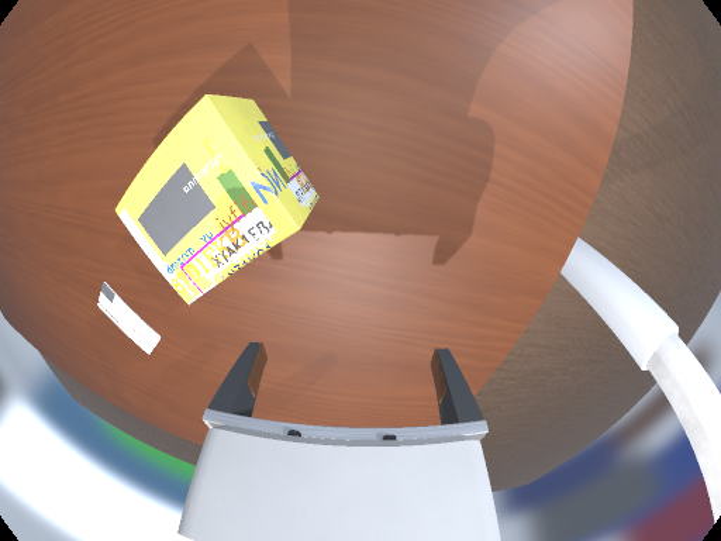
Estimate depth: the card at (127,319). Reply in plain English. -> Estimated at 20.8 cm.
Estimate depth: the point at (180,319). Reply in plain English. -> Estimated at 20.2 cm.
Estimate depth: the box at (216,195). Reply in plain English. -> Estimated at 9.7 cm.
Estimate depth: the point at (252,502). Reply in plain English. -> Estimated at 5.6 cm.
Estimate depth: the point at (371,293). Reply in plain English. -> Estimated at 18.2 cm.
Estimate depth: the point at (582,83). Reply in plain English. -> Estimated at 10.0 cm.
